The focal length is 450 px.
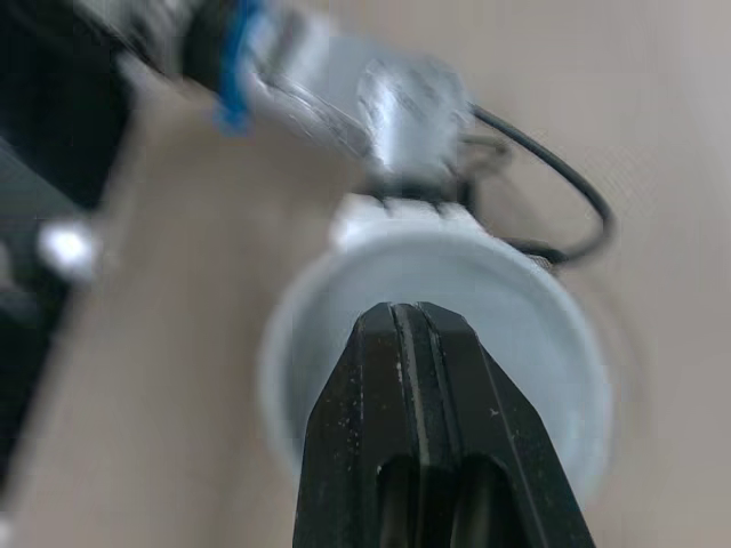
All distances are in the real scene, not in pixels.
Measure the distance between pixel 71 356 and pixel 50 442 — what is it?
0.041m

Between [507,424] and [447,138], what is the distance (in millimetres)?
177

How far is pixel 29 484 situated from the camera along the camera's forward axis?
0.201m

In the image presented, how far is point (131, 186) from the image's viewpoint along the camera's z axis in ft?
0.906

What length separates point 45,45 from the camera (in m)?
0.257

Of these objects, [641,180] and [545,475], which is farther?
[641,180]

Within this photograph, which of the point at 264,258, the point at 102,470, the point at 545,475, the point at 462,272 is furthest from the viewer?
the point at 264,258

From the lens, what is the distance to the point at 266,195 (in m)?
0.278

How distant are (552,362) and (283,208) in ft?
0.676

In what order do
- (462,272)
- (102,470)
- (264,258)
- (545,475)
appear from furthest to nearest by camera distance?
(264,258) > (102,470) > (462,272) > (545,475)

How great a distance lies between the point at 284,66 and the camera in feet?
0.726

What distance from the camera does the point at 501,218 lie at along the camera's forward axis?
0.916 ft

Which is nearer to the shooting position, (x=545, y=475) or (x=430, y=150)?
(x=545, y=475)

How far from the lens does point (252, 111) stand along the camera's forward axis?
24.3 centimetres

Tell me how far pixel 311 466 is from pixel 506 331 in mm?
60

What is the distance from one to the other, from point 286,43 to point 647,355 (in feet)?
0.832

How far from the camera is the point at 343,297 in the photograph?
102 mm

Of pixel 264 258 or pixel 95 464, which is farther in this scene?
pixel 264 258

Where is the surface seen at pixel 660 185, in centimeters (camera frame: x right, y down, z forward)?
(19.5, -6.0, 29.5)

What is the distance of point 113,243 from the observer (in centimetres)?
25.8

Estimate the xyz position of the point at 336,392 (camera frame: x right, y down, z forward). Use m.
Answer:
(-0.005, 0.017, 0.067)

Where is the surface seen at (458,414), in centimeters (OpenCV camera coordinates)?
(1.2, 1.9, 6.0)

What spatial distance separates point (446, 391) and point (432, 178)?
16.1 cm
